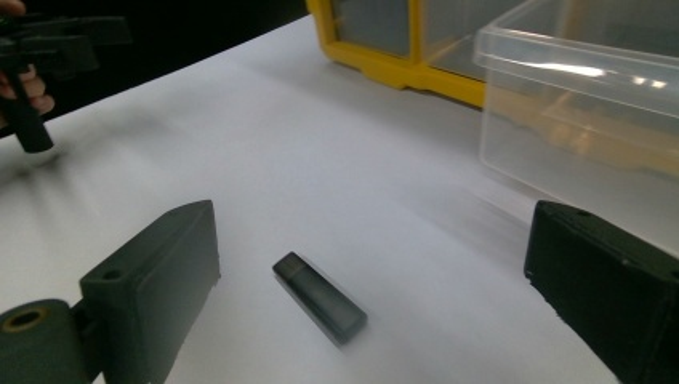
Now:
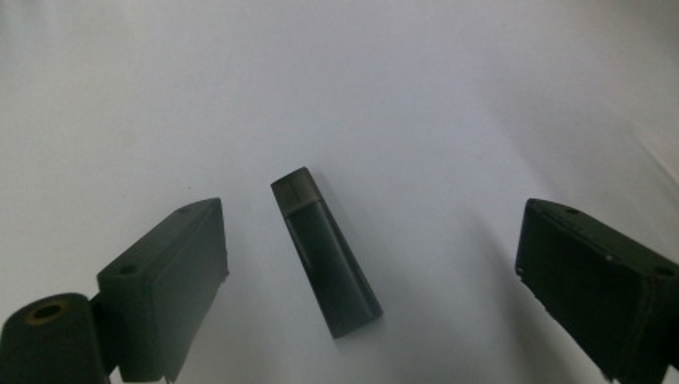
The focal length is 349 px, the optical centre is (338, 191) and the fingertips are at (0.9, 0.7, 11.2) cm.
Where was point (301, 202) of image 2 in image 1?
[294, 270]
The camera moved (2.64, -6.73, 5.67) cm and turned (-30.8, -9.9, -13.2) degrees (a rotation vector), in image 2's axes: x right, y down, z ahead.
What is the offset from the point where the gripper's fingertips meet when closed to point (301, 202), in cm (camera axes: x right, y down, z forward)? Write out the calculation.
Same point in image 1: (294, 270)
Lens distortion: small
Corrected for the turn = (294, 270) rotated by (30.8, 9.9, 13.2) degrees = (360, 73)
Parallax in y = 73 - 202 = -129 px
Pixels from centre = 73 - 191 = -118 px
Depth = (focal length · move down - pixels from centre · move ahead) / parallax = (349 · (-6.73) - (-118) · 5.67) / (-129) = (-2348.77 - (-669.06)) / (-129) = -1679.71 / (-129) = 13.0 cm
Right of the camera = (x - centre x) · depth / focal length = (301 - 338) · 13.0 / 349 = -1.4 cm
Down from the camera = (y - centre y) · depth / focal length = (202 - 191) · 13.0 / 349 = 0.4 cm
Offset = (right, down, depth) - fingertips = (-1.4, 0.4, 13.0) - (0.9, 0.7, 11.2) = (-2.3, -0.3, 1.8) cm
Between the fingers? no
